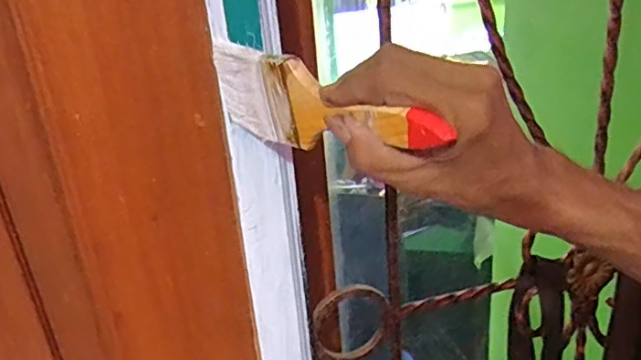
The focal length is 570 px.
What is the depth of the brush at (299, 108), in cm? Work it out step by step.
Edge pixels: (219, 82), (456, 139)
Real size across the view ~ 14.3 cm
Size in the image = sqrt((456 - 219)**2 + (139 - 82)**2) = 244 px
Distance from the camera = focal length * real size / size in the image = 570 * 14.3 / 244 = 33.4 cm
